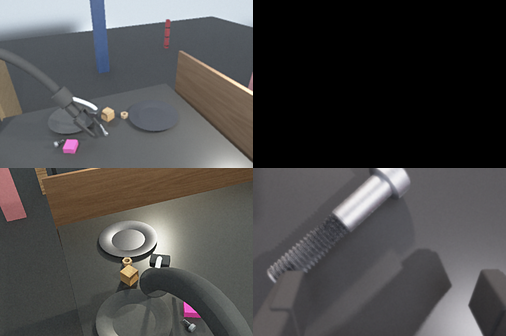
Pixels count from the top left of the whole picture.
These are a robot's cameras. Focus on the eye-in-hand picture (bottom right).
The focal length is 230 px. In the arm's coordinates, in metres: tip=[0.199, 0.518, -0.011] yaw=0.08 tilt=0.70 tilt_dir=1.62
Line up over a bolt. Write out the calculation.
Bolt: at (346, 216)
Going straight down, the gripper lands at: (385, 284)
Error right in the image: about -0.017 m
Error up in the image: about 0.028 m
Image right, in the arm's axes = (cos(yaw), sin(yaw)) = (cos(0.08), sin(0.08)) = (0.997, 0.080)
Image up, in the arm's axes = (-sin(yaw), cos(yaw)) = (-0.080, 0.997)
Move = error right * image right + error up * image up = -0.017 * (0.997, 0.080) + 0.028 * (-0.080, 0.997) = (-0.019, 0.027) m
New position = tip + move = (0.199, 0.518) + (-0.019, 0.027) = (0.180, 0.545) m
Distance to move = sqrt((-0.019)^2 + 0.027^2) = 0.033 m
Lined up to begin with (within 0.02 m)? 0.033 >= 0.02, so no
